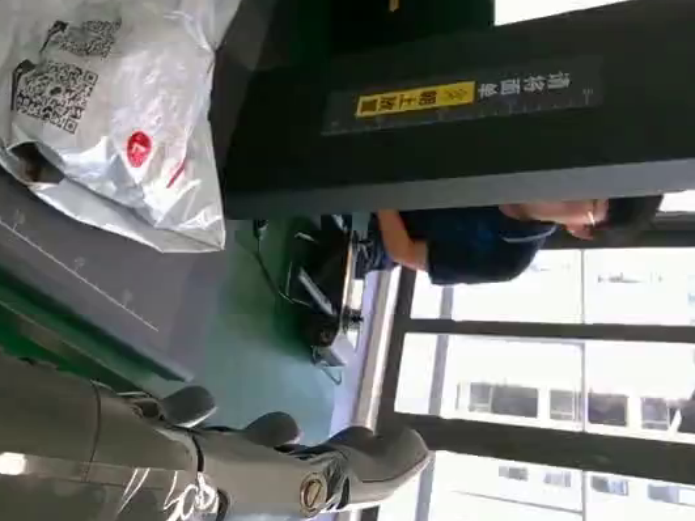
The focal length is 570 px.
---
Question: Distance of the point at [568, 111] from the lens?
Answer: It's roughly 375 mm from the lens.

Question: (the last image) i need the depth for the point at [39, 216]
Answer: The depth is 298 mm.

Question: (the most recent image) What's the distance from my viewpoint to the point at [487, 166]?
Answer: About 377 mm.

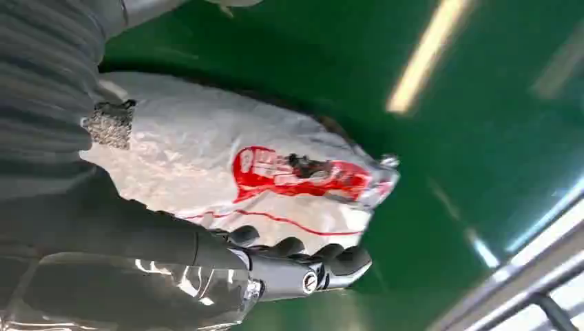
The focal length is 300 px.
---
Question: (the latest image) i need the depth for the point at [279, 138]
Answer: Its depth is about 186 mm.

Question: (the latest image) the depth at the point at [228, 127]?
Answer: The point at [228, 127] sits about 179 mm away.

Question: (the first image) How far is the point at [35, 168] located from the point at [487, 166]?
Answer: ~269 mm

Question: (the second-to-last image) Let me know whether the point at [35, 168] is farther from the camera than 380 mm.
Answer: No

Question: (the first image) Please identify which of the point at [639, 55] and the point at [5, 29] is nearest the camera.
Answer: That's the point at [5, 29].

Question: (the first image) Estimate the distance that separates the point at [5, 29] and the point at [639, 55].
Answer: roughly 364 mm

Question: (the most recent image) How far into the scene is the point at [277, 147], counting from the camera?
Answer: I'd estimate 185 mm.

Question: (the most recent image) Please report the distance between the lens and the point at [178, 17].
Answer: That's 173 mm.

